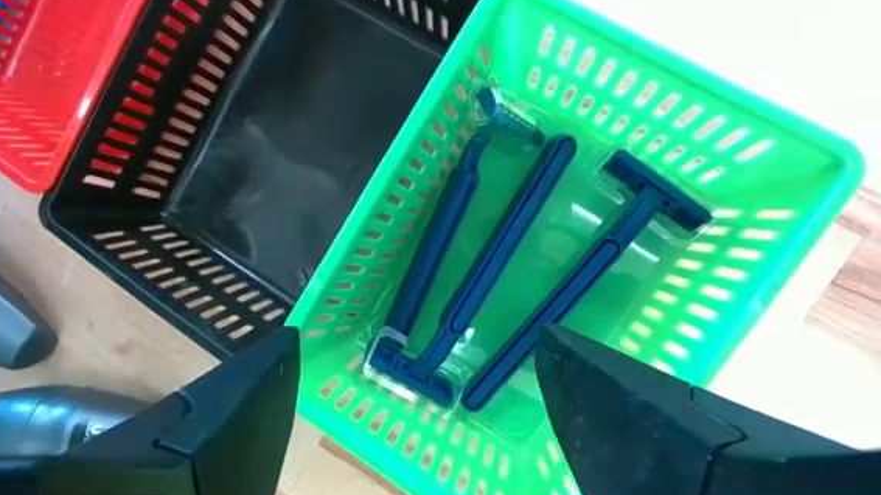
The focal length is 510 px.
How far is it, along the gripper's heading, from the fingertips to the green basket at 757,163 (centimetres)? Round it. Just the number.
6
Is the target, the green basket at 757,163, left or right of where the fingers are?
right
From the gripper's perspective, how far above or below its aim is the green basket at 757,163 (centimetres)? Round it. Just the number. Count down as positive.
-3
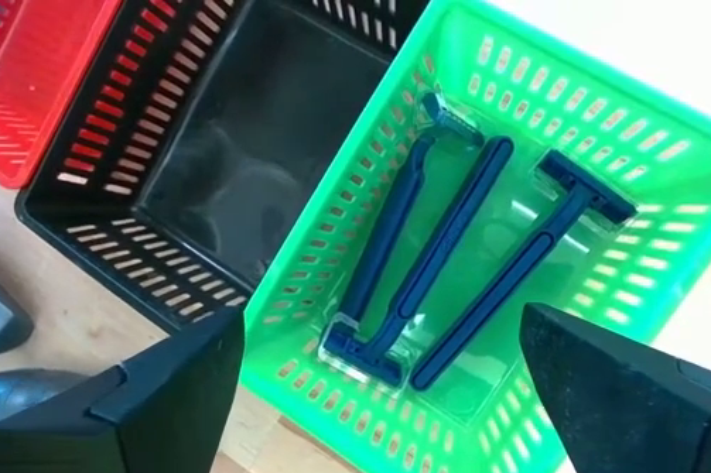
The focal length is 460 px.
How far is it, along the gripper's heading, from the fingertips to the green basket at 691,156 (centimetres)? Round it. Just the number.
5
Is the target, the green basket at 691,156, left or right of where the fingers are?
right
From the gripper's perspective, how far above or below its aim is the green basket at 691,156 (centimetres)? Round it. Just the number. Count down as positive.
-3
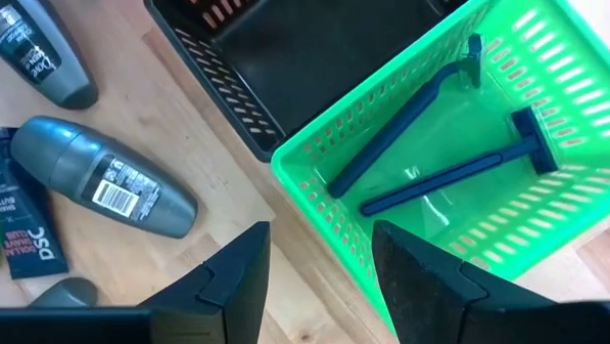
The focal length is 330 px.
How far is it, along the gripper's heading, from the fingertips to the green basket at 544,230 (centimetres)? Round it. Just the number.
5
Is the target, the green basket at 544,230, left or right of where the fingers are?
right
